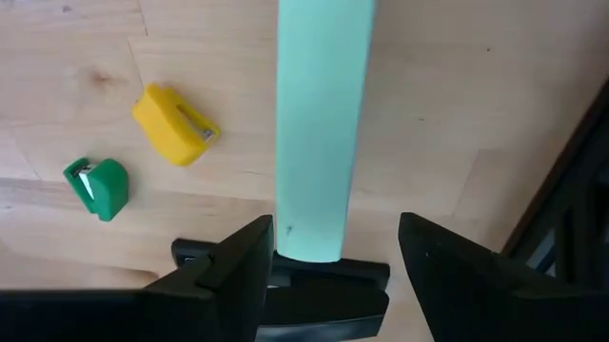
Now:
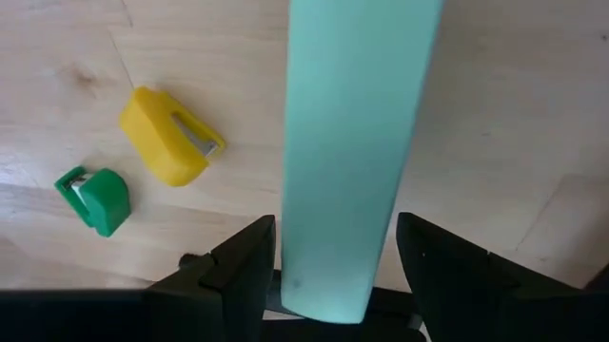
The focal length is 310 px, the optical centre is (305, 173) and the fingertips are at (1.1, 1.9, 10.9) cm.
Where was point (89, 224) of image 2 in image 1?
[92, 211]
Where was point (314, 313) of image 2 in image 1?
[302, 256]
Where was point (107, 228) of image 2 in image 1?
[108, 213]
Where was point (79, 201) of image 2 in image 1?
[84, 189]
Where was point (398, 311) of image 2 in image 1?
[367, 276]
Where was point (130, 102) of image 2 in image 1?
[143, 96]
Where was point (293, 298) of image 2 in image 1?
[286, 243]
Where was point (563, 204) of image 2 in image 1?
[483, 174]
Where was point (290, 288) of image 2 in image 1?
[283, 232]
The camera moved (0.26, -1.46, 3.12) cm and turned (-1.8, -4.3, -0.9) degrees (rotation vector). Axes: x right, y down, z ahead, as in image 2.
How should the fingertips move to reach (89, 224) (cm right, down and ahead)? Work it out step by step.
Match in image 1: (92, 211)
Lens distortion: small
Without the rotation = (92, 211) rotated by (1.8, 4.3, 0.9) degrees = (125, 197)
Shift in x = 125 - 89 = 36 px
Pixels from centre = 125 - 305 = -180 px
Depth = (focal length × move right - pixels from centre × move ahead) / shift = (310 × 0.26 - (-180) × 3.12) / 36 = (80.6 - (-561.6)) / 36 = 642.2 / 36 = 17.8 cm
Right of the camera = (x - centre x) × depth / focal length = (89 - 305) × 17.8 / 310 = -12.4 cm
Down from the camera = (y - centre y) × depth / focal length = (224 - 173) × 17.8 / 310 = 2.9 cm
Offset = (right, down, depth) - fingertips = (-12.4, 2.9, 17.8) - (1.1, 1.9, 10.9) = (-13.5, 1.0, 6.9) cm
Between the fingers? no
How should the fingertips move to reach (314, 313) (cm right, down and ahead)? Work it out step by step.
Match in image 1: (302, 256)
Lens distortion: small
Without the rotation = (302, 256) rotated by (1.8, 4.3, 0.9) degrees = (324, 246)
Shift in y = 246 - 313 = -67 px
Pixels from centre = 246 - 173 = 73 px
Depth = (focal length × move down - pixels from centre × move ahead) / shift = (310 × (-1.46) - 73 × 3.12) / (-67) = (-452.6 - 227.76) / (-67) = -680.36 / (-67) = 10.2 cm
Right of the camera = (x - centre x) × depth / focal length = (314 - 305) × 10.2 / 310 = 0.3 cm
Down from the camera = (y - centre y) × depth / focal length = (313 - 173) × 10.2 / 310 = 4.6 cm
Offset = (right, down, depth) - fingertips = (0.3, 4.6, 10.2) - (1.1, 1.9, 10.9) = (-0.8, 2.7, -0.7) cm
Between the fingers? no
